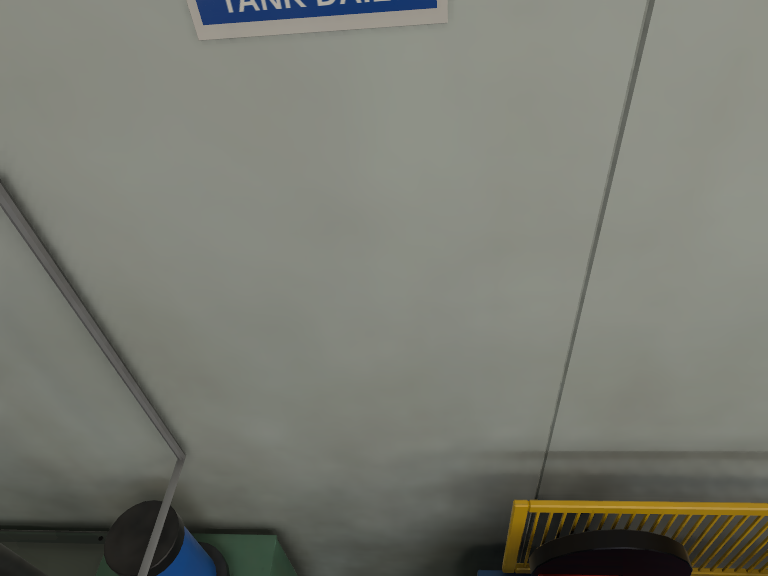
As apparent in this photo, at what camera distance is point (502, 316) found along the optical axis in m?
0.668

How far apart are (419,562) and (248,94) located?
3.659 ft

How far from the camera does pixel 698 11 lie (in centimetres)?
42.0

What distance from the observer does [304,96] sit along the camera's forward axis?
484 mm

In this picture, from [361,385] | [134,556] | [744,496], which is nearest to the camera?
[361,385]

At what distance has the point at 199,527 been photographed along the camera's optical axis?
3.867 ft

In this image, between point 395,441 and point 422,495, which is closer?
point 395,441

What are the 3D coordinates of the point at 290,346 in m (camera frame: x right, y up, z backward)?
(-0.122, -0.076, -0.730)

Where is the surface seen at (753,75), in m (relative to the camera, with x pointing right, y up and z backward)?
(0.297, 0.171, -0.451)

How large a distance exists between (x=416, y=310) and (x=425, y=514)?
57.6 cm

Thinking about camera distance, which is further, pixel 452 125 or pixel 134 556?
pixel 134 556

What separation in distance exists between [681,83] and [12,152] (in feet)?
1.995

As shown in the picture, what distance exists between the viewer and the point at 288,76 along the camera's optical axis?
47.2cm

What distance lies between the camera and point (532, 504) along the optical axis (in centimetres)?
74.5

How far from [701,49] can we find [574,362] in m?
0.401

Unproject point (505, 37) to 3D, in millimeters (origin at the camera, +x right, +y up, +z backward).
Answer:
(95, 197, -440)

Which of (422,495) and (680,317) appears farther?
(422,495)

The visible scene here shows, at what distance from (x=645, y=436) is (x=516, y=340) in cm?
30.9

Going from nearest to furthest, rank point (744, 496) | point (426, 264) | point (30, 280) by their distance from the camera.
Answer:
point (426, 264), point (30, 280), point (744, 496)

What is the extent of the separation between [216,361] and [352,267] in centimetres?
26.6

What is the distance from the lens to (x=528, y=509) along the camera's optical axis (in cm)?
75.4

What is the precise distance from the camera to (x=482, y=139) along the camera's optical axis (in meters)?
0.504

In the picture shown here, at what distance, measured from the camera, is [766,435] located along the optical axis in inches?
32.26
